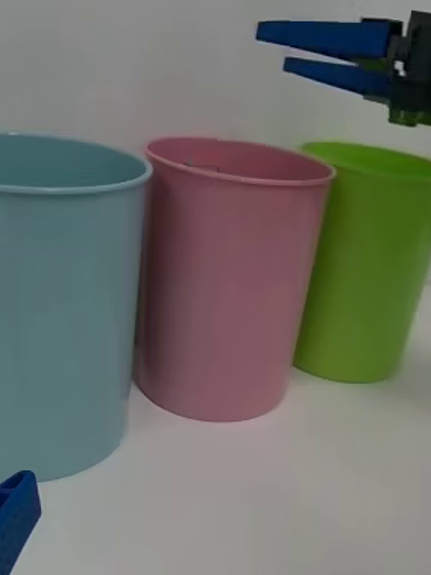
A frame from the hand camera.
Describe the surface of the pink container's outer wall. It is smooth and plain, with no printed pattern.
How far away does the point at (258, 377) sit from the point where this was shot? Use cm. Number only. 50.8
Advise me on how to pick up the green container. Grip the rim gently and lift straight up.
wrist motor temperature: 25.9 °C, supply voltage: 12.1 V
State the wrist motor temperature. The wrist motor temperature is 25.9 °C.
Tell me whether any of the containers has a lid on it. No, all of the containers are open at the top.
